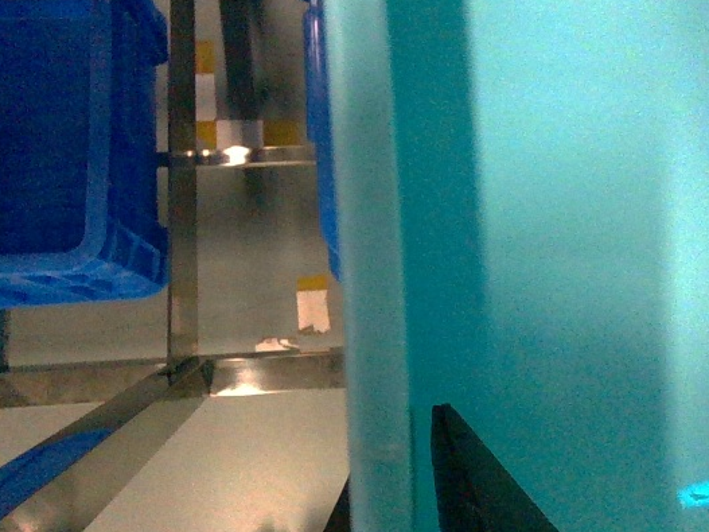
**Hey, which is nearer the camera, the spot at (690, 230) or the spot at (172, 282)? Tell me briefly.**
The spot at (690, 230).

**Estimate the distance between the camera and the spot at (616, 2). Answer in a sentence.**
I'd estimate 15.5 cm.

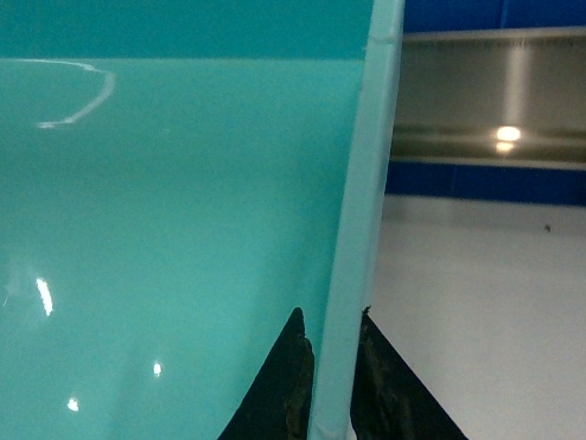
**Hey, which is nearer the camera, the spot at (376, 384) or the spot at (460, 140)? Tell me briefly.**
The spot at (376, 384).

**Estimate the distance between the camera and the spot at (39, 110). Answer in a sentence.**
I'd estimate 19.9 cm.

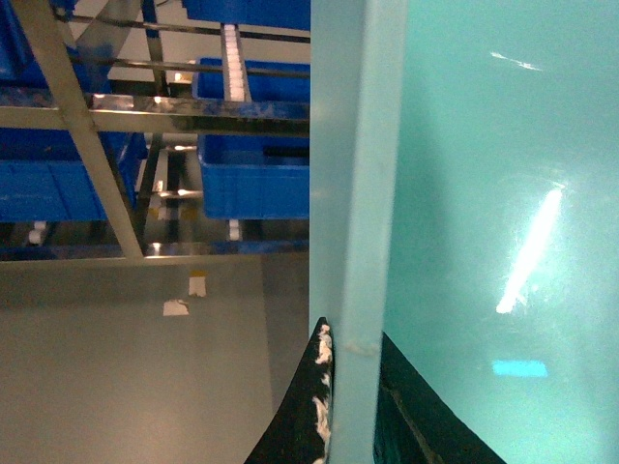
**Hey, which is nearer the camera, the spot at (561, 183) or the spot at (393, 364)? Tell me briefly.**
The spot at (393, 364).

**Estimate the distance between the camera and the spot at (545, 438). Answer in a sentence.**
I'd estimate 15.4 cm.

